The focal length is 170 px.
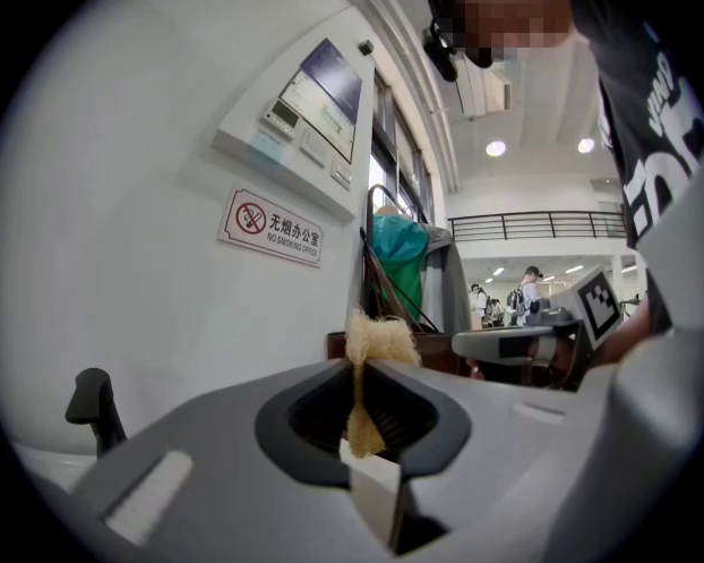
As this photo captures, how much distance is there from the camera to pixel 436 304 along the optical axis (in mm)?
570

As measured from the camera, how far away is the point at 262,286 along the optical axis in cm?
32.5

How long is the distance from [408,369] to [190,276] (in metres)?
0.327

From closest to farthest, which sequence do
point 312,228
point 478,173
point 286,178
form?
1. point 286,178
2. point 312,228
3. point 478,173

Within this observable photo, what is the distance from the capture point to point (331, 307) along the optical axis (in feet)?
1.600

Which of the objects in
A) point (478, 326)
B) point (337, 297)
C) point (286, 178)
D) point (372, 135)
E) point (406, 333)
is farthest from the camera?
point (478, 326)

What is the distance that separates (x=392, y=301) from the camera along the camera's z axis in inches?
17.99

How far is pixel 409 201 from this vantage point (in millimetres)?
2159

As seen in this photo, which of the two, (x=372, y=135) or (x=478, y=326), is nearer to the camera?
(x=372, y=135)

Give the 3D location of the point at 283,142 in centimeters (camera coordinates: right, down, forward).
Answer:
(-14.7, -30.0, 29.1)

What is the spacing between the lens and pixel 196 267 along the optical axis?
22.4 cm

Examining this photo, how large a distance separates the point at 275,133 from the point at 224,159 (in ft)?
0.392

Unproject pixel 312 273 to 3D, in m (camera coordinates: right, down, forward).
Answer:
(-0.102, -0.021, 0.437)

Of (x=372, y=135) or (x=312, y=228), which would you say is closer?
(x=312, y=228)

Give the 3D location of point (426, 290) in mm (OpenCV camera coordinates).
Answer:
(268, 33, 589)

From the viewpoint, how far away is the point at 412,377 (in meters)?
0.080

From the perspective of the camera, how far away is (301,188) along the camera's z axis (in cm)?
37.5

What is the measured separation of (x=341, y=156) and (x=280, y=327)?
1.683 ft

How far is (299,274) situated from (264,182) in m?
0.225

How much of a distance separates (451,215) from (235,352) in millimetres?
5505

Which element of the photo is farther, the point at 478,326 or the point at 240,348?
the point at 478,326

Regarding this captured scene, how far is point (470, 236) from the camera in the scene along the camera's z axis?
13.448ft

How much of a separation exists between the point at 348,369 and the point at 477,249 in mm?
5093
